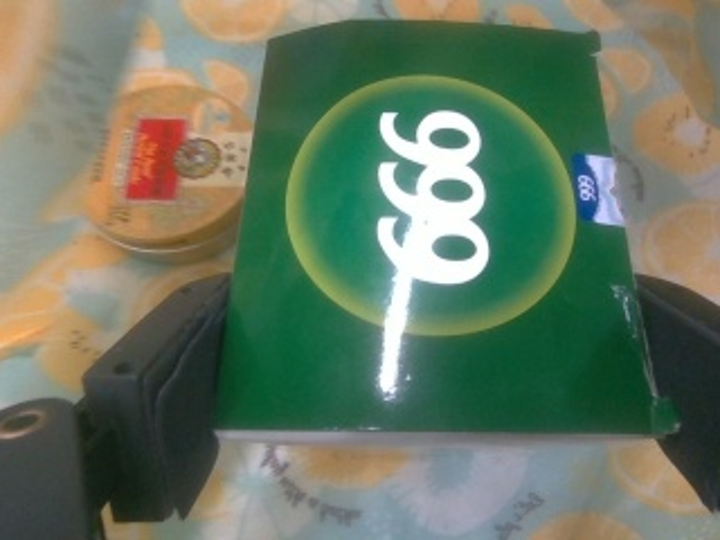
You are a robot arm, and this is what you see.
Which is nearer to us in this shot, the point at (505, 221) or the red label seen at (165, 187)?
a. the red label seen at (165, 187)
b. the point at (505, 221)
b.
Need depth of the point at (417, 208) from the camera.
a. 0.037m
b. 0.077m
b.
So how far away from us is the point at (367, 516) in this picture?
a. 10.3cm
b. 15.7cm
b.
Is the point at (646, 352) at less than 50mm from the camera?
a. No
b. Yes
a.
